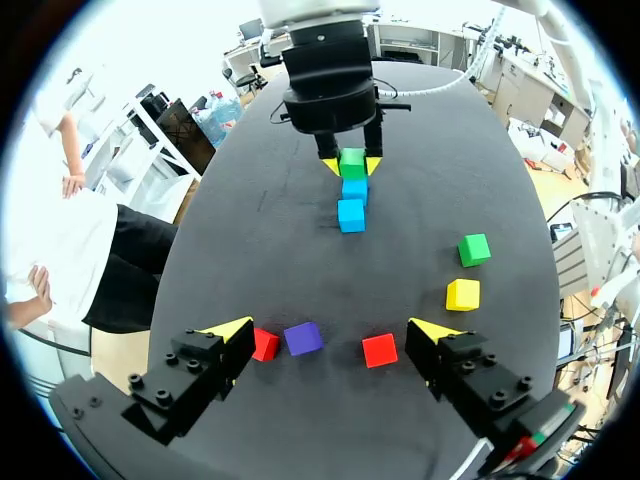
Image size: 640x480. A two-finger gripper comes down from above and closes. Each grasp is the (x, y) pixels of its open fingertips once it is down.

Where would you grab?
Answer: [[331, 221], [372, 218]]

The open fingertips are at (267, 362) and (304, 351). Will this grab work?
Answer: No

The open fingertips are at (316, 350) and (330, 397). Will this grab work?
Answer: No

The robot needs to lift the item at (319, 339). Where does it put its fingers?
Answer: [[285, 345], [328, 331]]

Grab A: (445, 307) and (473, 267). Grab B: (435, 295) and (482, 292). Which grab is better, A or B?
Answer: B

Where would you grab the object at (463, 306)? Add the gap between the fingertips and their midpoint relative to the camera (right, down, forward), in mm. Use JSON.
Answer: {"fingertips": [[440, 281], [475, 315]], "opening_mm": 63, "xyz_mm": [148, 62, 204]}

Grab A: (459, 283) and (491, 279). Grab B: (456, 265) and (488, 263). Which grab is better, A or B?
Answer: B

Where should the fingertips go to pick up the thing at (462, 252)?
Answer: [[466, 231], [480, 276]]

